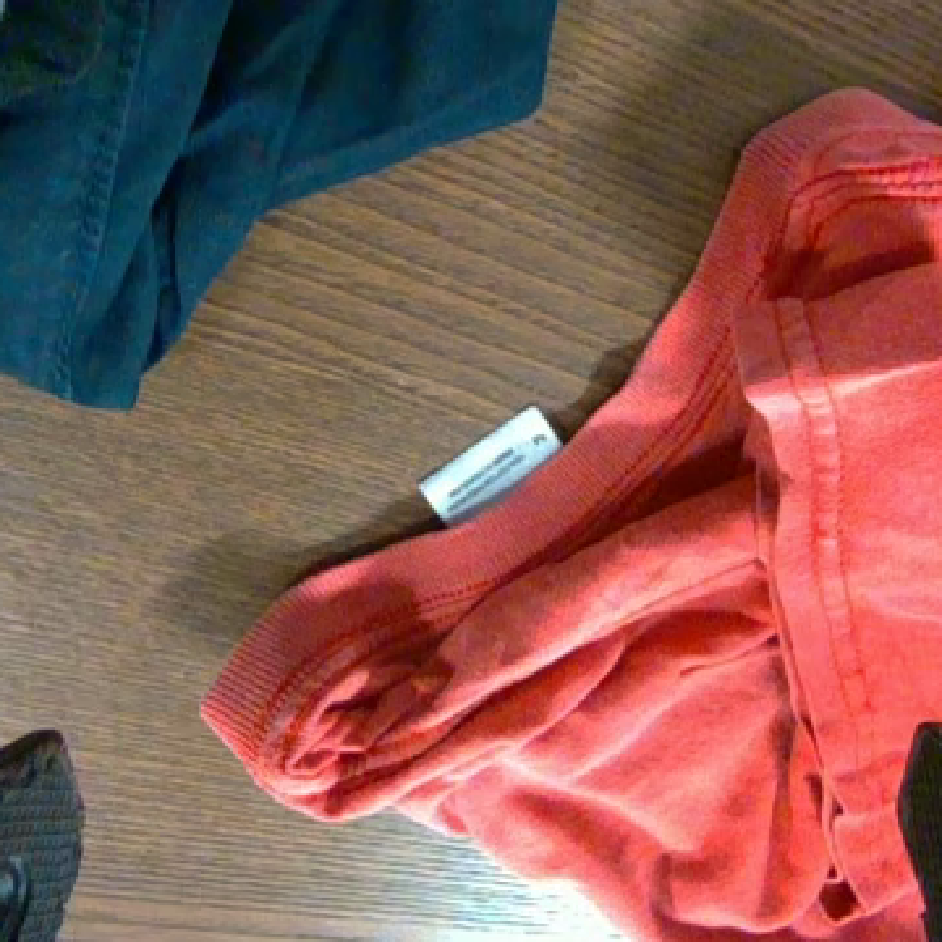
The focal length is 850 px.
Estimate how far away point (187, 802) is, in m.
0.209
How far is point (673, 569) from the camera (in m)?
0.187
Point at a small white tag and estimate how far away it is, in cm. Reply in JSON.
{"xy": [493, 469], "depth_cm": 20.0}
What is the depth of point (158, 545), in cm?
19.0
